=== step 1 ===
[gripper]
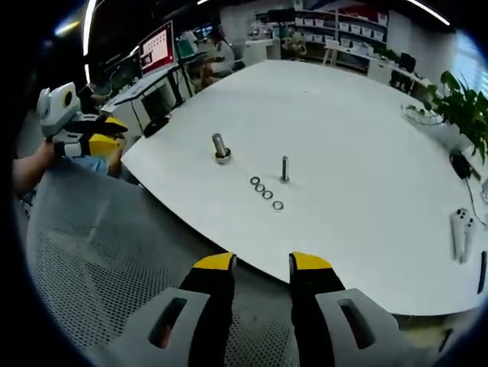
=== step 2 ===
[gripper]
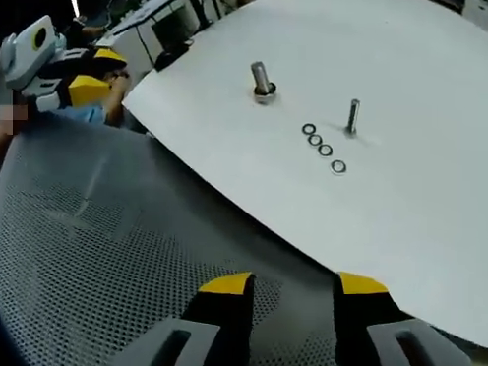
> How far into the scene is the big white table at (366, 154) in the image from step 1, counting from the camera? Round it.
The photo places the big white table at (366, 154) in the image from step 1 at a depth of 32 cm.
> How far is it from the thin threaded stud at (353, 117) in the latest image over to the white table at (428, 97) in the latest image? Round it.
The straight-line distance between the thin threaded stud at (353, 117) in the latest image and the white table at (428, 97) in the latest image is 18 cm.
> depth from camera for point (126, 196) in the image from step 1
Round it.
Relative to the camera, point (126, 196) in the image from step 1 sits at a depth of 28 cm.
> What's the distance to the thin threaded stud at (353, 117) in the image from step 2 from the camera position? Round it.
The distance from the camera to the thin threaded stud at (353, 117) in the image from step 2 is 21 cm.
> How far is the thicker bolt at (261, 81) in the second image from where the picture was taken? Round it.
The depth of the thicker bolt at (261, 81) in the second image is 27 cm.
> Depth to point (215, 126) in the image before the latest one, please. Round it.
The estimated depth of point (215, 126) in the image before the latest one from the camera is 44 cm.
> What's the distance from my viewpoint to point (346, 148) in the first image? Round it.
The distance from the camera to point (346, 148) in the first image is 33 cm.
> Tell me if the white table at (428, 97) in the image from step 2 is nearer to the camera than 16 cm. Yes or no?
no
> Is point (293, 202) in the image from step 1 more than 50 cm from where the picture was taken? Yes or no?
no
